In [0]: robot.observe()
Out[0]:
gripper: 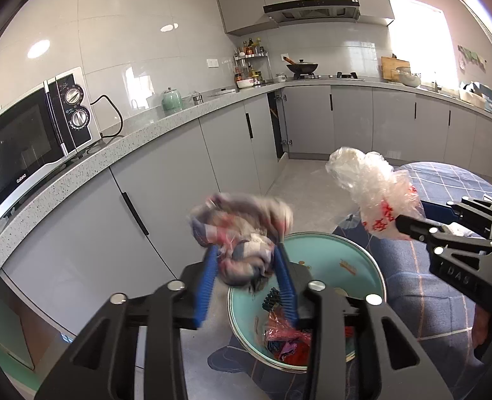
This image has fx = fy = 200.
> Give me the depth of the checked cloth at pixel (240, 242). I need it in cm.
12.0
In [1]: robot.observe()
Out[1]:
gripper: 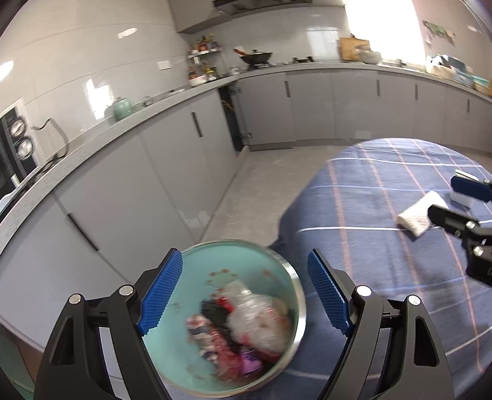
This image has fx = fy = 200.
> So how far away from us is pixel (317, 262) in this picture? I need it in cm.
9.5
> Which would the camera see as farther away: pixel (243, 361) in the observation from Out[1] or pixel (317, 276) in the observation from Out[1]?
pixel (243, 361) in the observation from Out[1]
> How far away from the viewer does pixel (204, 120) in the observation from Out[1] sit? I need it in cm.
106.8
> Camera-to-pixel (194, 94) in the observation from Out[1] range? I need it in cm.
91.7
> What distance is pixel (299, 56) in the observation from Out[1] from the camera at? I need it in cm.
162.1
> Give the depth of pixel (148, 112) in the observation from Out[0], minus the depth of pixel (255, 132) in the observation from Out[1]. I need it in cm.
-74.5
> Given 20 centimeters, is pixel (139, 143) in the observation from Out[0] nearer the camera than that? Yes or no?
no
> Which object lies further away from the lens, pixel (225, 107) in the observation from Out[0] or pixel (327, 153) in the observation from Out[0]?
pixel (327, 153) in the observation from Out[0]
